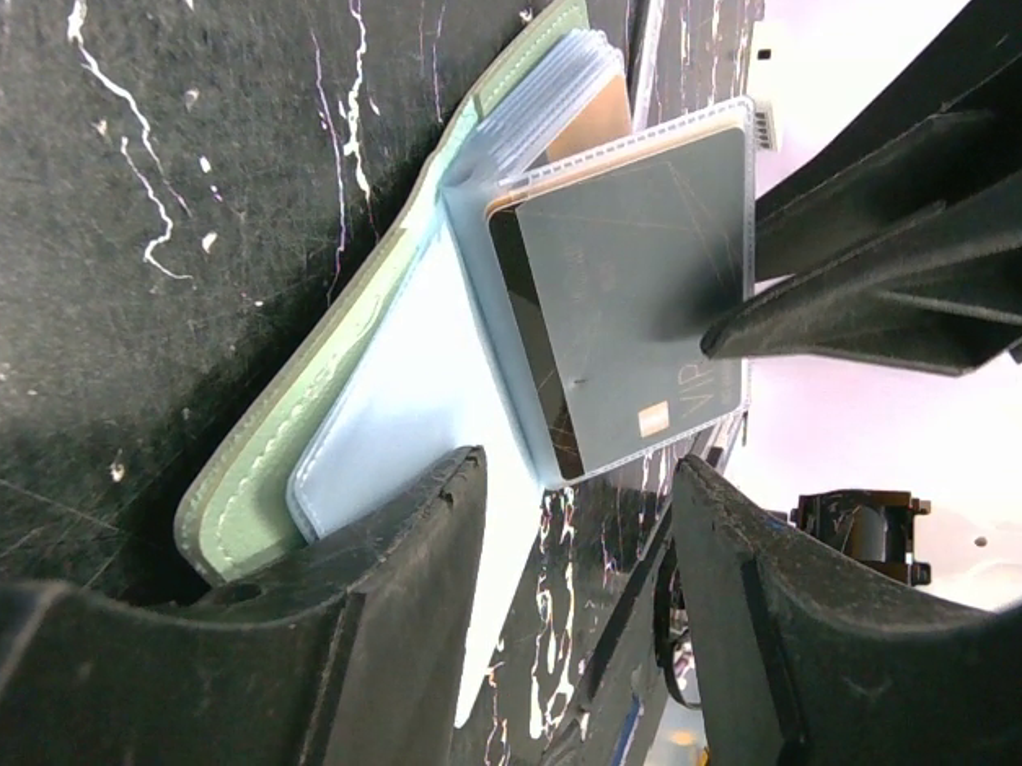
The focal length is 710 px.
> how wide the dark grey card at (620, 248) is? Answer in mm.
52 millimeters
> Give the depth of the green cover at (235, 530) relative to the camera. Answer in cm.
8.6 centimeters
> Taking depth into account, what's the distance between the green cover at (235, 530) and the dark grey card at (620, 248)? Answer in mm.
85 millimeters
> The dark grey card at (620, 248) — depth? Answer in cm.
13.9 centimeters
